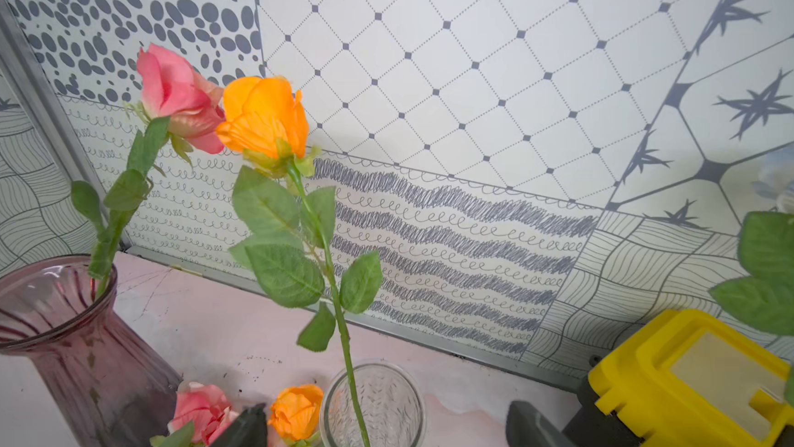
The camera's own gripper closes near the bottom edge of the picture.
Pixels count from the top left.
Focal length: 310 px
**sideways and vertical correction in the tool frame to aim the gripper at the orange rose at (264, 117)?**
8.1 cm to the left, then 6.7 cm up

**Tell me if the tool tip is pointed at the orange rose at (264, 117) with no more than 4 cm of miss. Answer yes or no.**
no

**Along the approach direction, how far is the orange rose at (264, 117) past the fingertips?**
15.3 cm

